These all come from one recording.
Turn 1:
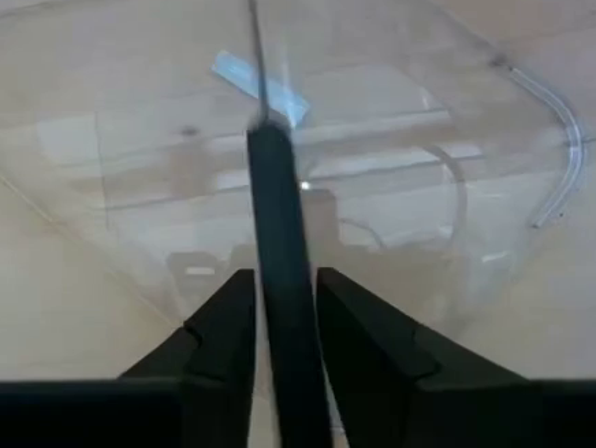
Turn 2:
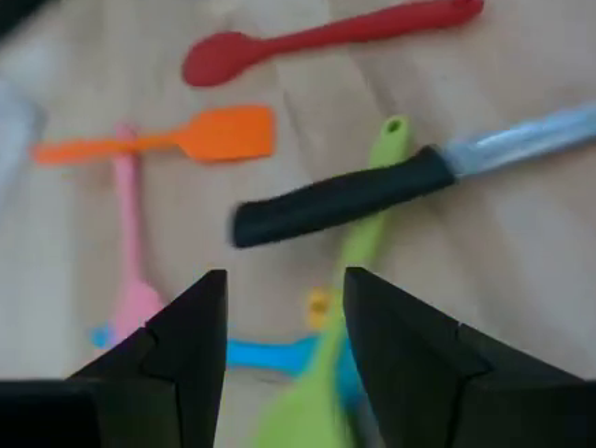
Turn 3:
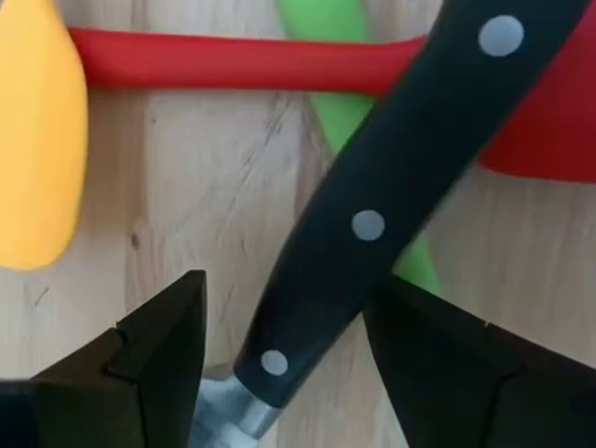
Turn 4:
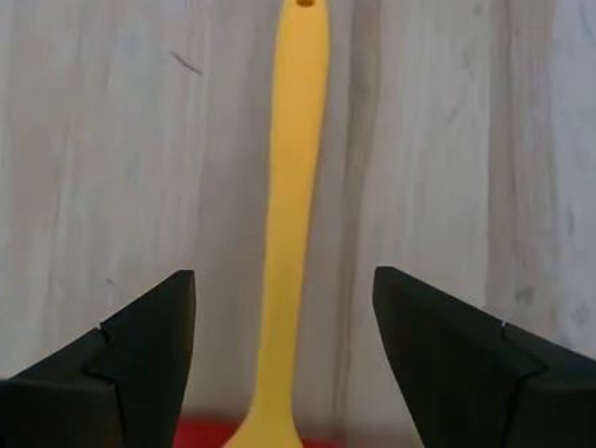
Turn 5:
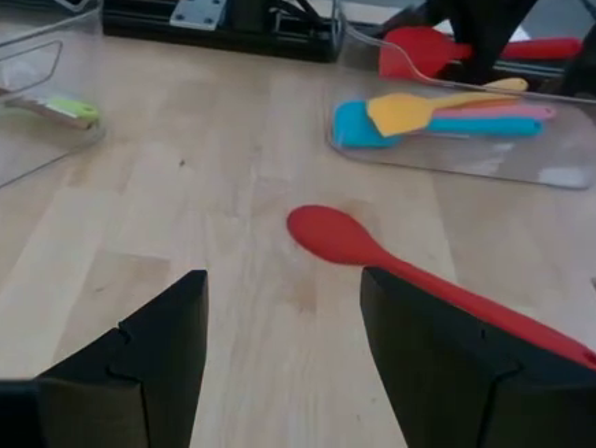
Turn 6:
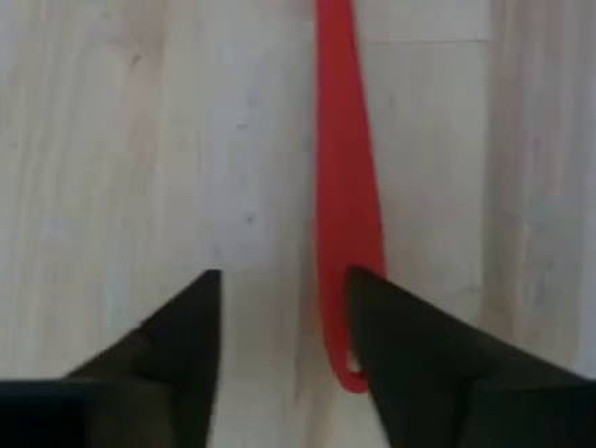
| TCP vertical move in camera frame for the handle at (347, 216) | up |
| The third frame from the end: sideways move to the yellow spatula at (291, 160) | 0.6 cm right |
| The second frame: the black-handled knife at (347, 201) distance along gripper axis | 7.9 cm |
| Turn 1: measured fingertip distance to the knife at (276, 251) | 0.9 cm |
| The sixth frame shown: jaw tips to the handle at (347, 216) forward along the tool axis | 1.4 cm |
